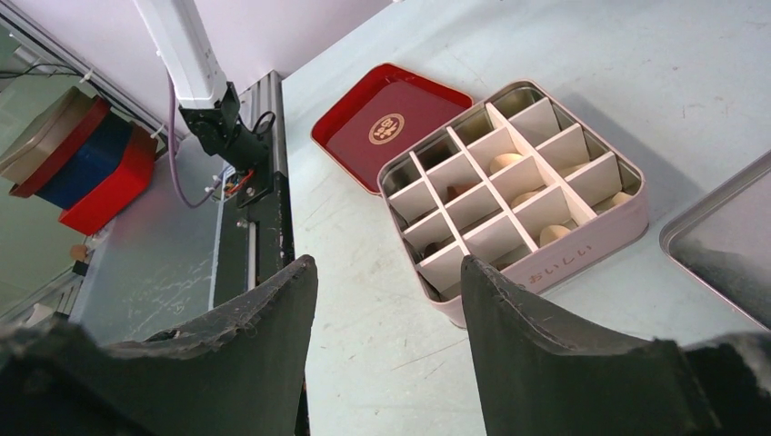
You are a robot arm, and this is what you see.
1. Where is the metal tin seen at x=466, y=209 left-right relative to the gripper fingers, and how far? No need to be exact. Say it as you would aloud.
Right: seven centimetres.
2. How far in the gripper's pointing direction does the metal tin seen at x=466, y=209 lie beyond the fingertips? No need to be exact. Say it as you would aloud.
Fifteen centimetres.
